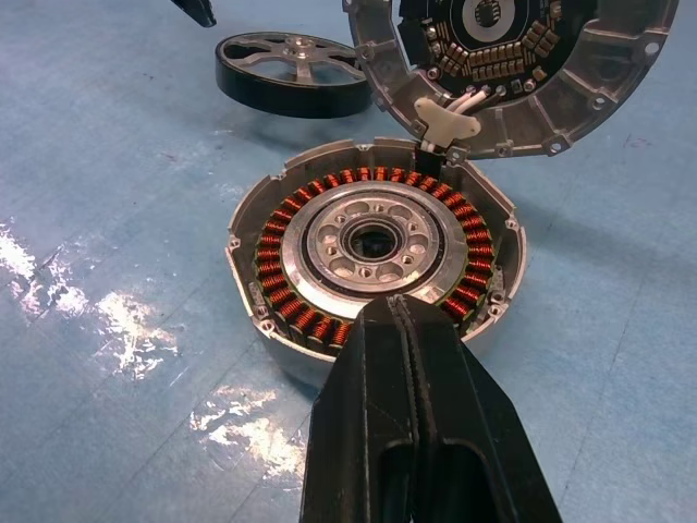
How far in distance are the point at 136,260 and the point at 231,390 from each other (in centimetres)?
7.9

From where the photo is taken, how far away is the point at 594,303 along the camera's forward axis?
0.159m

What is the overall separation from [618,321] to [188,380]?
157 millimetres

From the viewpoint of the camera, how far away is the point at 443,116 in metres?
0.152

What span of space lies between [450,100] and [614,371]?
10.9 cm

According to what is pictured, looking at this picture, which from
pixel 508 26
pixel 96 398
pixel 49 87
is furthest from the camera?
pixel 49 87

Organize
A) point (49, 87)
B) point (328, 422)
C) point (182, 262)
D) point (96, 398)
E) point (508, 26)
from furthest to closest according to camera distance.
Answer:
1. point (49, 87)
2. point (182, 262)
3. point (96, 398)
4. point (508, 26)
5. point (328, 422)

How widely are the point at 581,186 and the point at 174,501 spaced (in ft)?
0.667

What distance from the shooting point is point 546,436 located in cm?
13.4

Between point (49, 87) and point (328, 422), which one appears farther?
point (49, 87)

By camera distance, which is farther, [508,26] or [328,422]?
[508,26]

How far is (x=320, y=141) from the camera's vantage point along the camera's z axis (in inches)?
9.03

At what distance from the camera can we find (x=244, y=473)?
0.444 ft

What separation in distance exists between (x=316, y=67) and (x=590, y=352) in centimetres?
18.6

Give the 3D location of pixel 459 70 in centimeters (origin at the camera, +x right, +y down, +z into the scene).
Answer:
(3.9, -6.5, 14.5)

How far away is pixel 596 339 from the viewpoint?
151 millimetres

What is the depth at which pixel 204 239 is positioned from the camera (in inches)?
7.67

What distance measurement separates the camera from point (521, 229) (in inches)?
5.35

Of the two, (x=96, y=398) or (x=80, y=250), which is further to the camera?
(x=80, y=250)

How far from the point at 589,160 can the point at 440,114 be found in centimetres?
9.7

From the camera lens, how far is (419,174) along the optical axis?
166mm

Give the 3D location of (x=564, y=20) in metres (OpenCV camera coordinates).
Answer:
(0.063, -0.069, 0.121)

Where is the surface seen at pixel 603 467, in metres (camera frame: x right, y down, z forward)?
(0.078, 0.062, 0.128)
